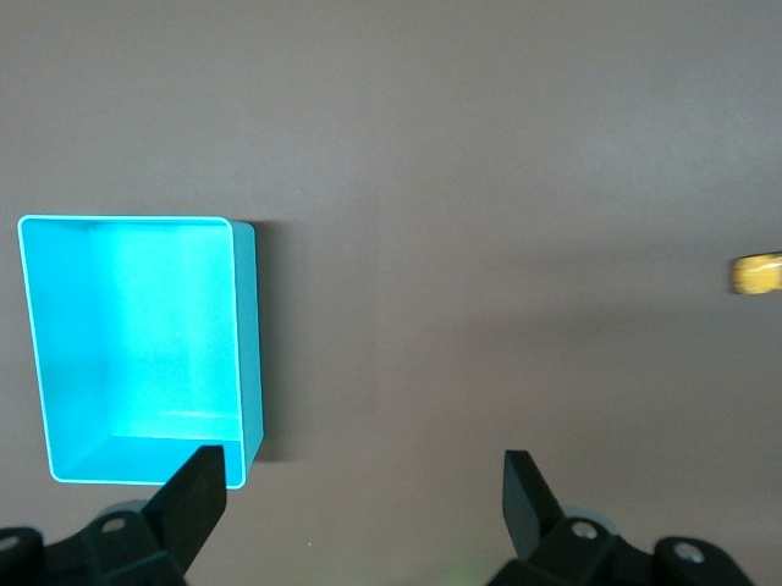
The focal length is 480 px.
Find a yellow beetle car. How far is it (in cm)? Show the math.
Position in the image: (758, 272)
Edge pixels: (755, 254), (755, 294)
Size in pixels = 294 - 254 = 40 px
True size ≈ 5.1 cm
Depth = focal length * true size / size in pixels = 480 * 5.1 / 40 = 61.2 cm
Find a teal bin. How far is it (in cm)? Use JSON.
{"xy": [244, 342], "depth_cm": 57.1}
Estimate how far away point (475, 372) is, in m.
0.627
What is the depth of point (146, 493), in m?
0.679
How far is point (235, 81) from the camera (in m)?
0.573
